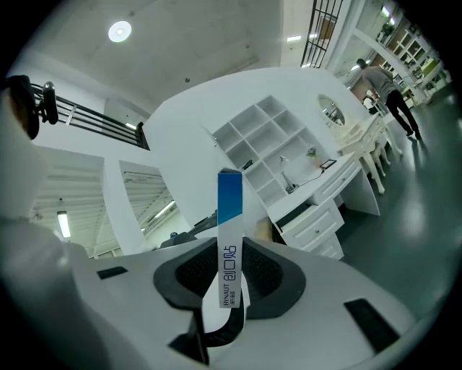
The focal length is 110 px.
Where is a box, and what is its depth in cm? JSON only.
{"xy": [229, 232], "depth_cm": 9.2}
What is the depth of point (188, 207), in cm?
162.0
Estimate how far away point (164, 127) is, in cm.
176.3
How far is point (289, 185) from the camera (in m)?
1.162
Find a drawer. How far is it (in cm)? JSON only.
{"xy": [312, 214], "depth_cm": 51.9}
